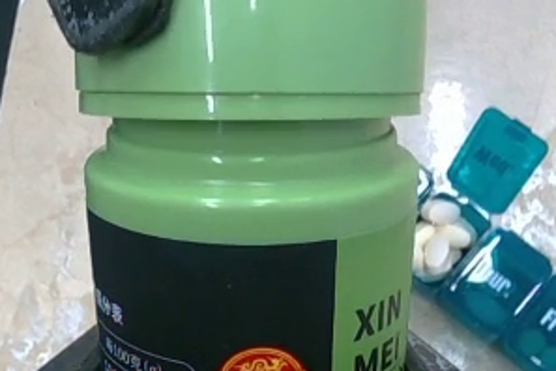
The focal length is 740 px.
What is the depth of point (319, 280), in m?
0.094
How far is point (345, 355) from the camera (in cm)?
9.9
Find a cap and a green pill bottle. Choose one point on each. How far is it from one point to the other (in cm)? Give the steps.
Cap: pixel (270, 38), depth ≈ 8.4 cm
Green pill bottle: pixel (253, 182), depth ≈ 9.0 cm
Difference in the image plane ≈ 1.6 cm
Depth difference = 9.0 − 8.4 = 0.6 cm
Total distance = √(difference in the image plane² + depth difference²) = √(1.6² + 0.6²) = 1.7 cm
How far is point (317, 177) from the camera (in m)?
0.091
